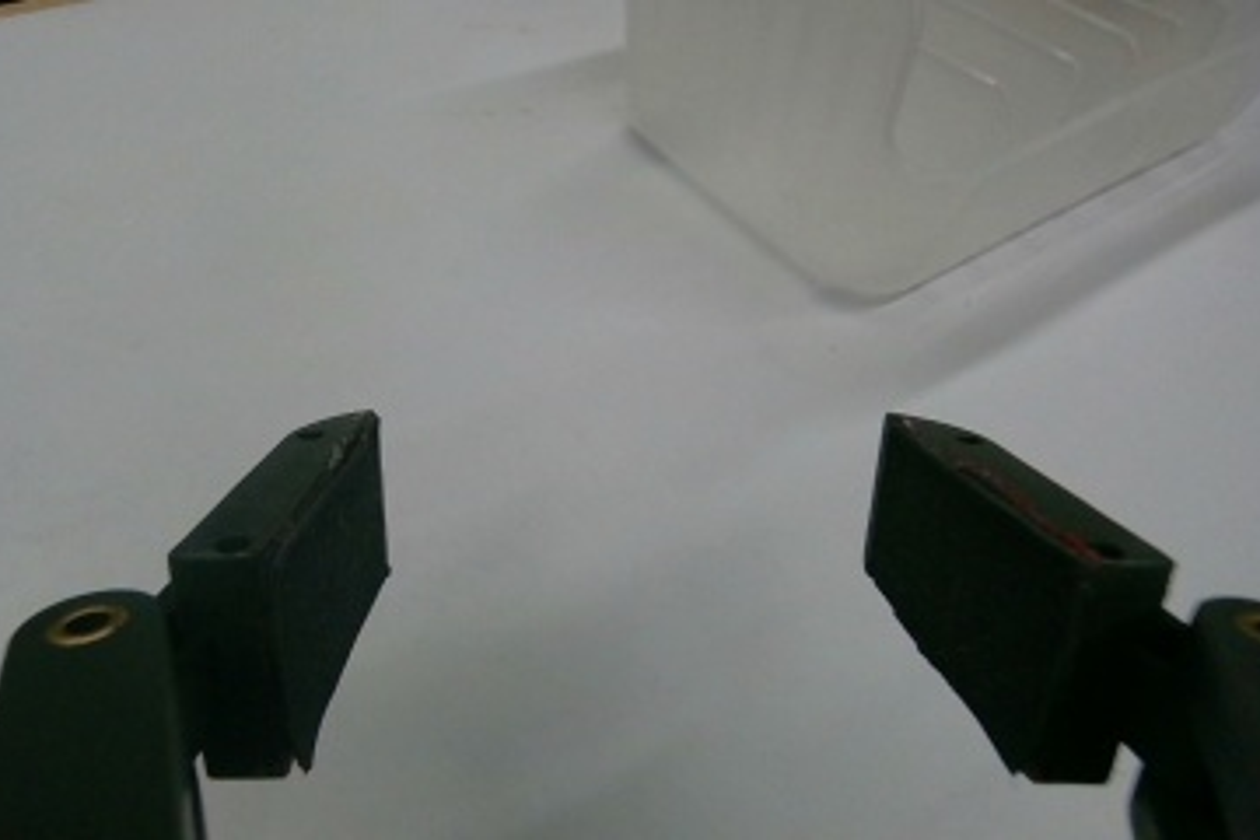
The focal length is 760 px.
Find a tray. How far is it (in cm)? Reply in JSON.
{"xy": [897, 159], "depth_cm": 18.5}
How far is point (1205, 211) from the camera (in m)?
0.27
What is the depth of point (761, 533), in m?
0.18
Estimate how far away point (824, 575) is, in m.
0.18
